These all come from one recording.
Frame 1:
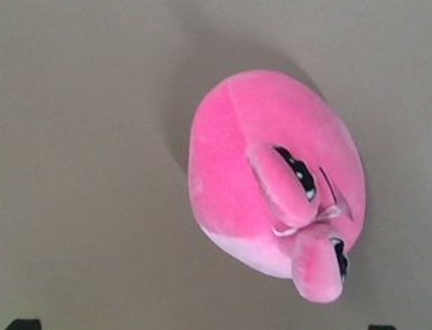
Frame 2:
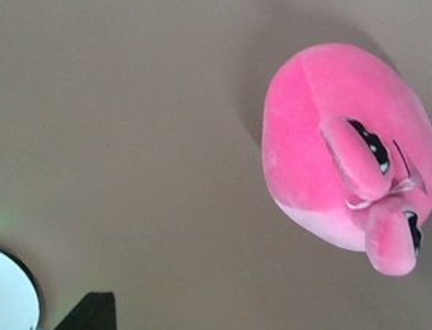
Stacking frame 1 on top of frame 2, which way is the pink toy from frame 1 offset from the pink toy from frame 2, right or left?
left
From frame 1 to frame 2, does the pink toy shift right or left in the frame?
right
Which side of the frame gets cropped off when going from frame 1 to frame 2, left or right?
right
